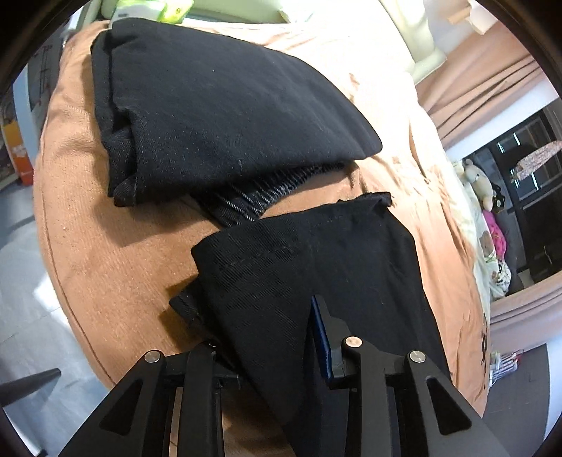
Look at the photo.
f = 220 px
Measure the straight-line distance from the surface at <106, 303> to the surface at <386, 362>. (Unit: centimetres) approx. 11.8 centimetres
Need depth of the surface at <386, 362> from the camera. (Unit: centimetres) approx. 6.4 centimetres
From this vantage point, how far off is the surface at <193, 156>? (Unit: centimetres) approx. 7.9 centimetres
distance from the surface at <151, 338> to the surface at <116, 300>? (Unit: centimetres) approx. 2.3 centimetres
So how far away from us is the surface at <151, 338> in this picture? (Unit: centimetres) approx. 7.8 centimetres
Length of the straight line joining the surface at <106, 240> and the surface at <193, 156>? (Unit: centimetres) approx. 5.8 centimetres
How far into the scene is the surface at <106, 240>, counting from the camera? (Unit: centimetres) approx. 7.8 centimetres
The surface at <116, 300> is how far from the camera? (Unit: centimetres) approx. 7.4 centimetres
